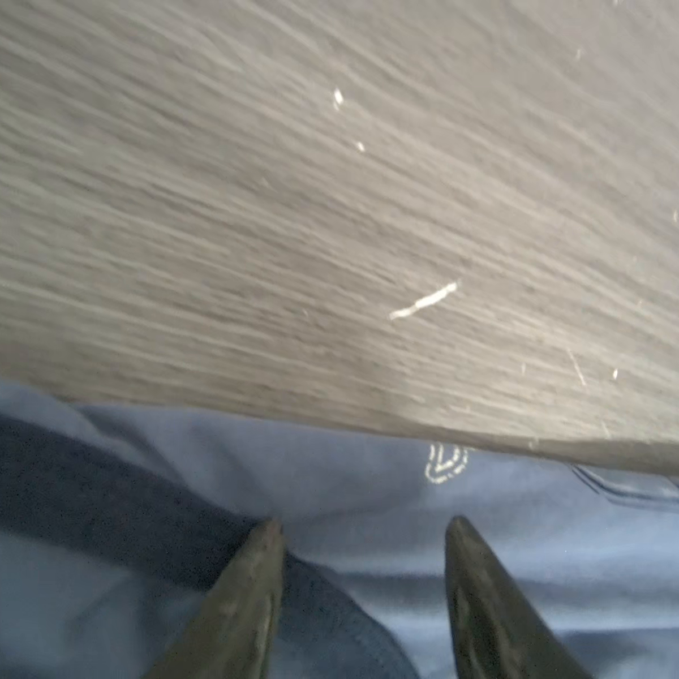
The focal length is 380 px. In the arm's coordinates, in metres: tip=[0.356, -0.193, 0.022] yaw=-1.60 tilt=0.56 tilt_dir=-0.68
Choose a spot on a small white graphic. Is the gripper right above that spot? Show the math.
Small white graphic: at (446, 464)
Where the gripper would land: (340, 528)
Error right in the picture: about 0.033 m
Error up in the picture: about 0.013 m
Picture right, in the arm's axes = (cos(yaw), sin(yaw)) = (cos(-1.60), sin(-1.60)) = (-0.029, -1.000)
Picture up, in the arm's axes = (-sin(yaw), cos(yaw)) = (1.000, -0.029)
Move = error right * picture right + error up * picture up = 0.033 * (-0.029, -1.000) + 0.013 * (1.000, -0.029) = (0.012, -0.033) m
Target = tip + move = (0.356, -0.193) + (0.012, -0.033) = (0.368, -0.226) m
Distance to move = sqrt(0.012^2 + (-0.033)^2) = 0.035 m
Lined up (within 0.02 m)? 0.035 >= 0.02, so no
